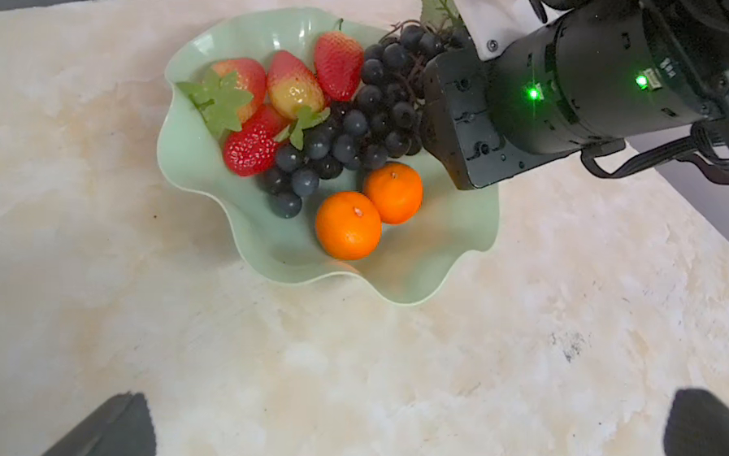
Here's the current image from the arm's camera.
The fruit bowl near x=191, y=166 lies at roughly 31.5 cm from the camera.
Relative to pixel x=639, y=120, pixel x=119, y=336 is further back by 11.8 cm.
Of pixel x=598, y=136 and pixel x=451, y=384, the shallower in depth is pixel x=598, y=136.
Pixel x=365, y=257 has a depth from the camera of 35.9 cm.
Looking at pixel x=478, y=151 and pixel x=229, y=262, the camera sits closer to pixel x=478, y=151.
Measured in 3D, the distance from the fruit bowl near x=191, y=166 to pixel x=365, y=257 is 11.9 cm.
